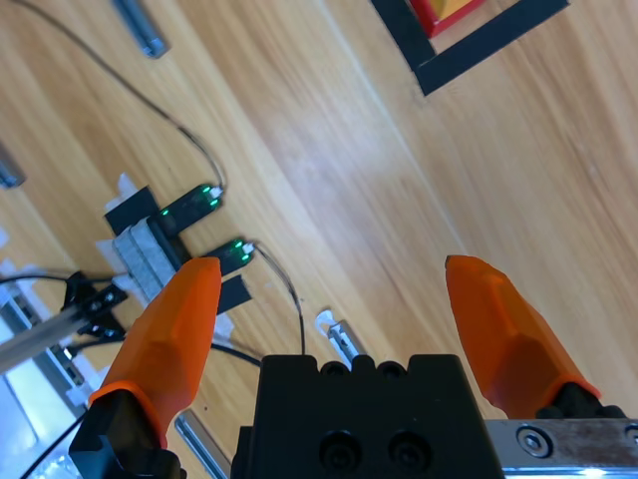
**Question:** Estimate how far from the lens the spot at (69,123) is. Give it in millimetres. A rough figure will do.
**Answer:** 335 millimetres

**Question:** Which lies at the greater depth: the spot at (588,119) or the spot at (138,463)?
**Answer:** The spot at (588,119)

**Question:** How much distance separates the camera from the spot at (106,360), in millimetres? A rough figure will do.
**Answer:** 395 millimetres

**Question:** Tell me how far into the scene the spot at (507,243) sits, measured from the camera. Give it in millimetres. A rough figure will do.
**Answer:** 294 millimetres

